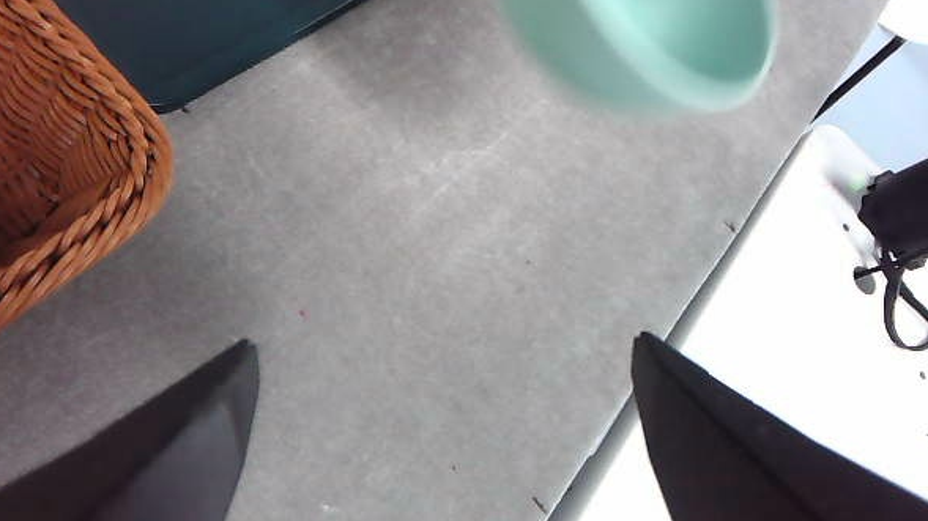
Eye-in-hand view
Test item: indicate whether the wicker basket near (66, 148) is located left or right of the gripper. left
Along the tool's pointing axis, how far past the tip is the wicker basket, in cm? 15.8
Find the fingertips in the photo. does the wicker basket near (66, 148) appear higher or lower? higher
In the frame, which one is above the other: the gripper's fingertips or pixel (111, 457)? the gripper's fingertips
